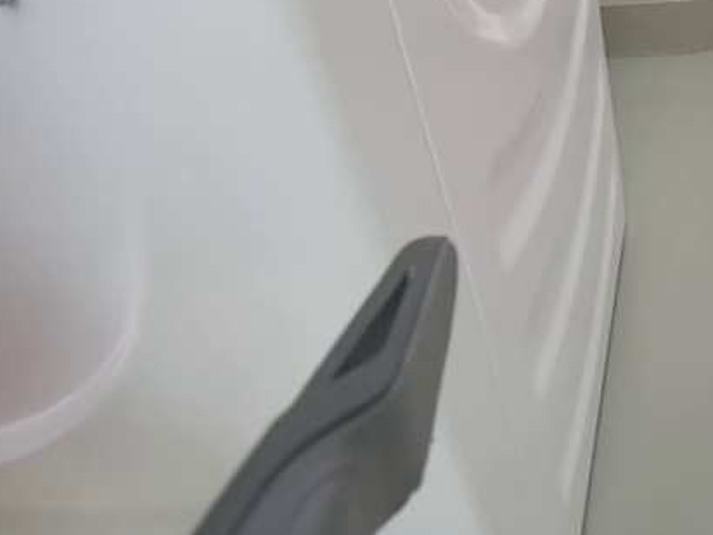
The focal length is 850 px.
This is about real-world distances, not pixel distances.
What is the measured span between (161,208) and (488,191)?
140 millimetres

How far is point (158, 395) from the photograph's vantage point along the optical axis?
1.199 feet

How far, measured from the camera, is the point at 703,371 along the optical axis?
64.3 cm

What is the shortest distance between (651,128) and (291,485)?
0.923 meters

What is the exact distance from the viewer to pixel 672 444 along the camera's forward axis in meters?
0.605

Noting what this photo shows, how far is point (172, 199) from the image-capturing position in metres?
0.288

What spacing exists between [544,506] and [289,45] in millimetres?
318

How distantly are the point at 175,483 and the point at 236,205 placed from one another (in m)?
0.175

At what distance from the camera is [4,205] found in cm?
35.0

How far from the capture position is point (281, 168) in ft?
0.872

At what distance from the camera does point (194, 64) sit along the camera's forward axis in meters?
0.250

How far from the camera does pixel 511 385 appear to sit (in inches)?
15.83

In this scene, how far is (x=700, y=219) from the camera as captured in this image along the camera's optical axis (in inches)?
30.57

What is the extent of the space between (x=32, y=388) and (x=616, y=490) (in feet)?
1.234

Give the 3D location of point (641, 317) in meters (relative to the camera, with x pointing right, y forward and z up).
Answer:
(0.239, 0.706, -0.046)

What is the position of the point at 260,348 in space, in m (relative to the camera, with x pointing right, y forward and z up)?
(-0.033, 0.328, -0.029)

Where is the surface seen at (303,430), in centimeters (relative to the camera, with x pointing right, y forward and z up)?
(-0.4, 8.3, -1.5)

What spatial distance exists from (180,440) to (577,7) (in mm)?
366
